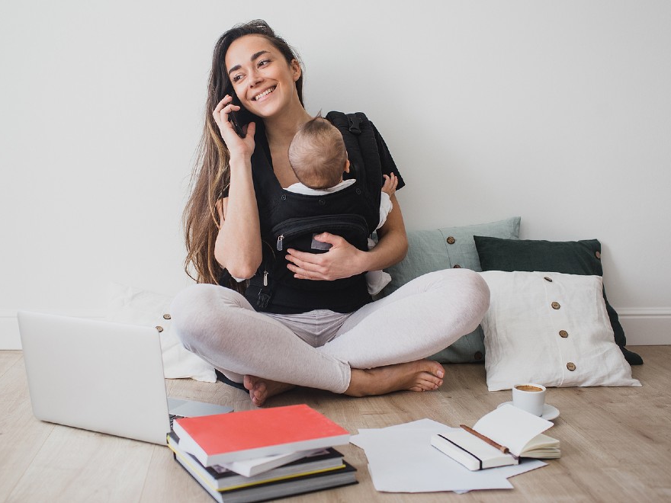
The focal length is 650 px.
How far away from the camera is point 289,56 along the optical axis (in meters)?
2.09

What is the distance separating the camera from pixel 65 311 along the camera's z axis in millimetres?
2349

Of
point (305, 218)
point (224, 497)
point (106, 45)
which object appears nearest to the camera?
point (224, 497)

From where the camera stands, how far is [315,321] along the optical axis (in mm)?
1923

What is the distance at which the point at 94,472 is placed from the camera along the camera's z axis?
1.32 m

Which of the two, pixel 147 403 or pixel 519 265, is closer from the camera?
pixel 147 403

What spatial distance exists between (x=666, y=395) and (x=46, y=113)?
86.8 inches

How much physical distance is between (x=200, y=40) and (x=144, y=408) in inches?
54.8

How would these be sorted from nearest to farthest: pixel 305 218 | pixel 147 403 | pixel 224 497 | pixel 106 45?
pixel 224 497
pixel 147 403
pixel 305 218
pixel 106 45

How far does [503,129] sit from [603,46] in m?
0.47

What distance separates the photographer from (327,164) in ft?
5.82

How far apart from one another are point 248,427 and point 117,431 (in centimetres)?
40

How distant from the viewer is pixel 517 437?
4.53 ft

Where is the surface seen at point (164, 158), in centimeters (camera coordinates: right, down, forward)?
(-62, -34, 233)

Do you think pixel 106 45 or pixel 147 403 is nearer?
pixel 147 403

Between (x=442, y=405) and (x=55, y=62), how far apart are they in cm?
174

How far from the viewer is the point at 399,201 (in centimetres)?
246

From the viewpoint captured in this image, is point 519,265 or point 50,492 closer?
point 50,492

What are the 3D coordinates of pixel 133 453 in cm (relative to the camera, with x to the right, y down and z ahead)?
(-44, 44, 141)

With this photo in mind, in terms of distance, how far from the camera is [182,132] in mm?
2322

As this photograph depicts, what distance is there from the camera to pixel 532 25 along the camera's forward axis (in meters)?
2.40

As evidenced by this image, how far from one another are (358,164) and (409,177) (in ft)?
1.58

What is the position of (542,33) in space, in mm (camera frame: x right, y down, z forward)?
(755, -798, 2406)
